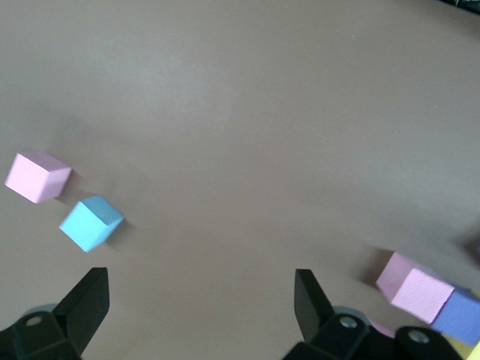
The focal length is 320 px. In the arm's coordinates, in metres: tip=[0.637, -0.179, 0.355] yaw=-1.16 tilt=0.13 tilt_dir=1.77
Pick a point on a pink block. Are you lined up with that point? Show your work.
Pink block: pixel (37, 175)
Going straight down, the gripper lands at: (243, 191)
Gap right in the image ≈ -0.324 m
Gap up in the image ≈ 0.034 m
Image right, in the arm's axes = (cos(yaw), sin(yaw)) = (cos(-1.16), sin(-1.16)) = (0.399, -0.917)
Image up, in the arm's axes = (-sin(yaw), cos(yaw)) = (0.917, 0.399)
Move = gap right · image right + gap up · image up = -0.324 · (0.399, -0.917) + 0.034 · (0.917, 0.399) = (-0.098, 0.311) m
New position = tip + move = (0.637, -0.179) + (-0.098, 0.311) = (0.539, 0.132) m
Length of the move = √((-0.098)² + 0.311²) = 0.326 m
Lined up (within 0.02 m)? 0.326 ≥ 0.02, so no
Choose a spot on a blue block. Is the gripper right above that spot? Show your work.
Blue block: pixel (92, 220)
Going straight down, the gripper lands at: (243, 191)
Gap right in the image ≈ -0.234 m
Gap up in the image ≈ -0.037 m
Image right, in the arm's axes = (cos(yaw), sin(yaw)) = (cos(-1.16), sin(-1.16)) = (0.399, -0.917)
Image up, in the arm's axes = (-sin(yaw), cos(yaw)) = (0.917, 0.399)
Move = gap right · image right + gap up · image up = -0.234 · (0.399, -0.917) + (-0.037) · (0.917, 0.399) = (-0.127, 0.200) m
New position = tip + move = (0.637, -0.179) + (-0.127, 0.200) = (0.510, 0.021) m
Length of the move = √((-0.127)² + 0.200²) = 0.237 m
Lined up (within 0.02 m)? 0.237 ≥ 0.02, so no
